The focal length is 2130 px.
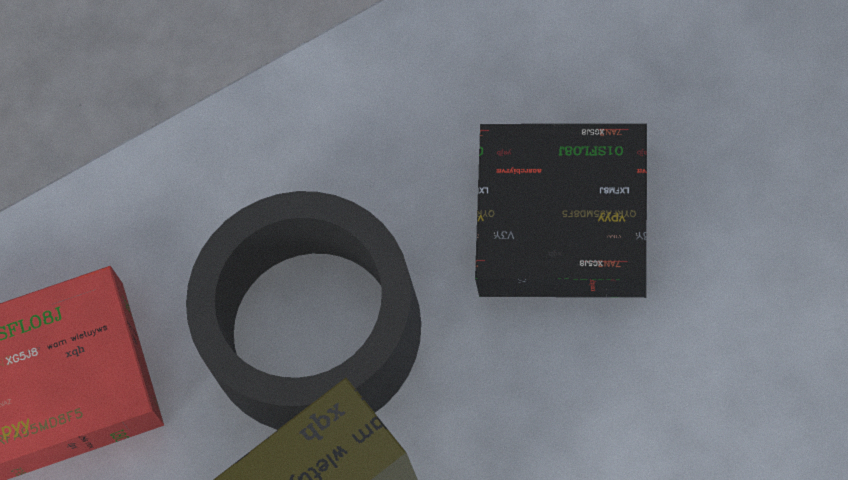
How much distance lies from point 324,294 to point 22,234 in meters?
0.153

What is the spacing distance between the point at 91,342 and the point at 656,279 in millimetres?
264

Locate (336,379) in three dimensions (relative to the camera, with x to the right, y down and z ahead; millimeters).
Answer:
(-39, 62, 944)

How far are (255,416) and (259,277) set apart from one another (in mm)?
73

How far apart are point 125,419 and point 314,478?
198mm

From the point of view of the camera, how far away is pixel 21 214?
1.039 metres

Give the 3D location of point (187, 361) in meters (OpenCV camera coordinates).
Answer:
(-0.112, 0.057, 1.004)

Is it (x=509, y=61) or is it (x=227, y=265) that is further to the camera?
(x=509, y=61)

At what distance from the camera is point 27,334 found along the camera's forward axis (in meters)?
0.988

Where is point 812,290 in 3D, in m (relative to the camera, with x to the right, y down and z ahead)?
(0.180, 0.023, 0.986)

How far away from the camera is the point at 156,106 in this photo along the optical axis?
6.871 feet

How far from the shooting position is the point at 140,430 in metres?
0.989

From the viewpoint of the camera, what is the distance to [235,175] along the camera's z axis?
1035 millimetres

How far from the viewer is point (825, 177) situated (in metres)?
1.005

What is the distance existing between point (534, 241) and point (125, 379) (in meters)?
0.198

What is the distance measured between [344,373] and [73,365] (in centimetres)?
13.1

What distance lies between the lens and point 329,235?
0.989 metres

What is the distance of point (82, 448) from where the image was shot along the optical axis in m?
0.986

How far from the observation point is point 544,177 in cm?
99.0
